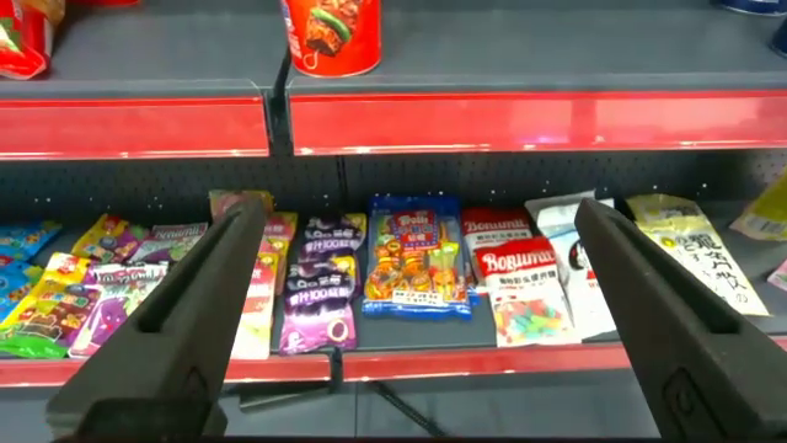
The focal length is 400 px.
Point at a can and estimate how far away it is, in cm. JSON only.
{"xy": [335, 38], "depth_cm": 25.9}
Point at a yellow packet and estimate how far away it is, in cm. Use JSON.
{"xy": [760, 223], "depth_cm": 67.4}
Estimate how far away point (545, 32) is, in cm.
33.3
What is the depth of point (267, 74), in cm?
28.2
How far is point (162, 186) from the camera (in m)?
0.706
